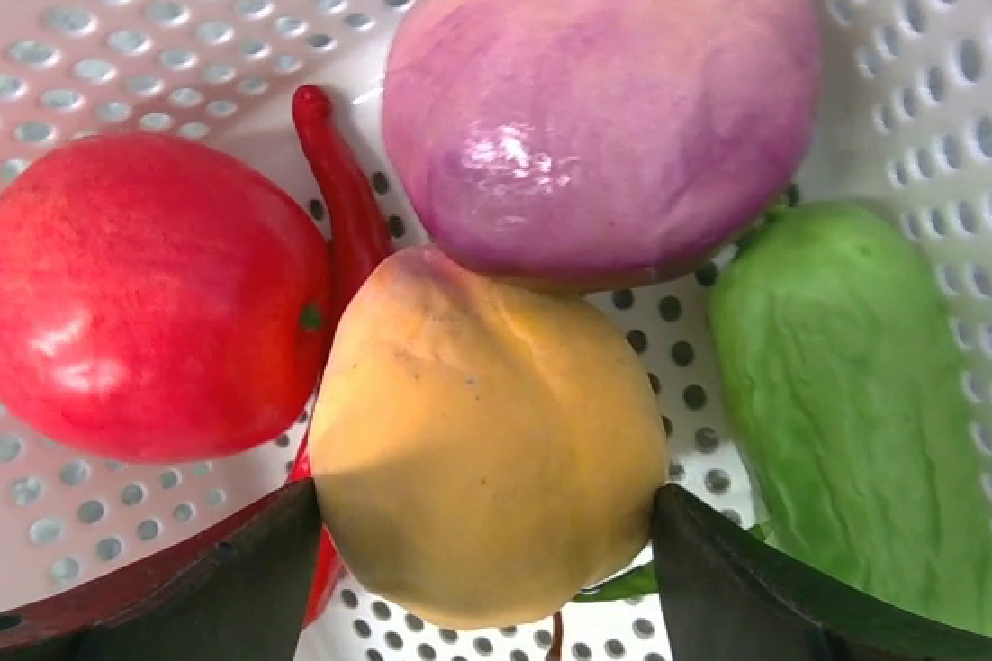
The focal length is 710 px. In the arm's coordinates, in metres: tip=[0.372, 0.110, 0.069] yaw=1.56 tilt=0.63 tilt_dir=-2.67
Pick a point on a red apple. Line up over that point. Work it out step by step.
Red apple: at (146, 285)
Spot straight below the gripper: (481, 499)
Error right in the picture: about -0.063 m
Error up in the picture: about 0.045 m
Picture right, in the arm's axes = (cos(yaw), sin(yaw)) = (cos(1.56), sin(1.56)) = (0.011, 1.000)
Picture up, in the arm's axes = (-sin(yaw), cos(yaw)) = (-1.000, 0.011)
Move = error right * picture right + error up * picture up = -0.063 * (0.011, 1.000) + 0.045 * (-1.000, 0.011) = (-0.046, -0.063) m
New position = tip + move = (0.372, 0.110) + (-0.046, -0.063) = (0.326, 0.047) m
Length of the move = sqrt((-0.046)^2 + (-0.063)^2) = 0.078 m
Already lined up (within 0.02 m)? 0.078 >= 0.02, so no
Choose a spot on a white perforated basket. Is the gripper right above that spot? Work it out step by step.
White perforated basket: at (947, 90)
Spot straight below the gripper: (481, 499)
Error right in the picture: about 0.077 m
Error up in the picture: about 0.078 m
Picture right, in the arm's axes = (cos(yaw), sin(yaw)) = (cos(1.56), sin(1.56)) = (0.011, 1.000)
Picture up, in the arm's axes = (-sin(yaw), cos(yaw)) = (-1.000, 0.011)
Move = error right * picture right + error up * picture up = 0.077 * (0.011, 1.000) + 0.078 * (-1.000, 0.011) = (-0.077, 0.078) m
New position = tip + move = (0.372, 0.110) + (-0.077, 0.078) = (0.295, 0.188) m
Length of the move = sqrt((-0.077)^2 + 0.078^2) = 0.110 m
Lined up (within 0.02 m)? 0.110 >= 0.02, so no
